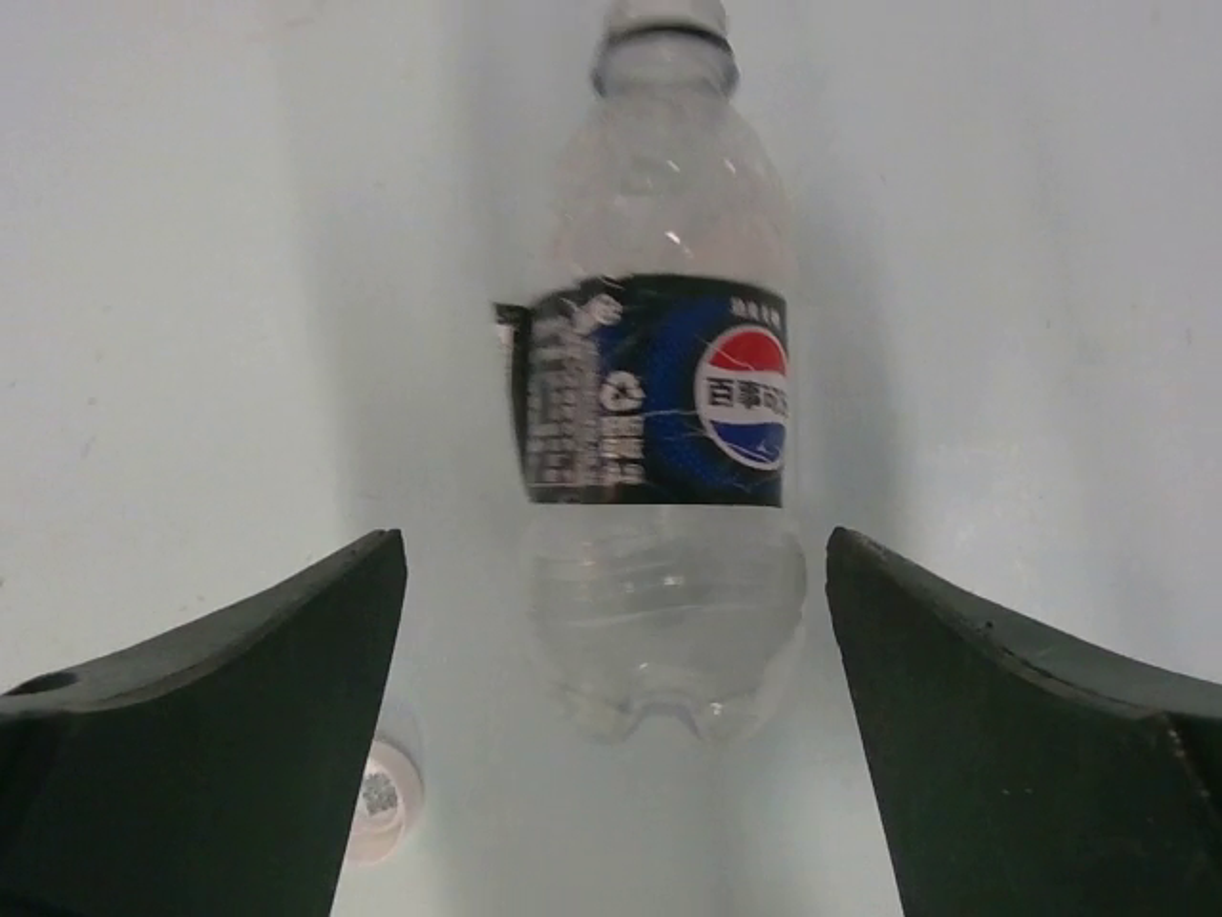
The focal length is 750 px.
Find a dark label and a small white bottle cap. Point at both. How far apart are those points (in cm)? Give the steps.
Dark label: at (646, 381), depth: about 13.2 cm
Small white bottle cap: at (392, 791), depth: about 21.0 cm
Difference across the image: about 12.8 cm
Depth difference = 21.0 - 13.2 = 7.8 cm
Straight-line distance = sqrt(difference across the image^2 + depth difference^2) = sqrt(12.8^2 + 7.8^2) = 15.0 cm
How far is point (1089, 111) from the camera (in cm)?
16.9
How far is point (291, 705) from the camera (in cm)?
10.0
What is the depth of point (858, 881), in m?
0.181
